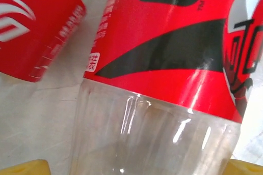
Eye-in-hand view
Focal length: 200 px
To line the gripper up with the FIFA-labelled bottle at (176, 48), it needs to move 1.2 centimetres to the right.
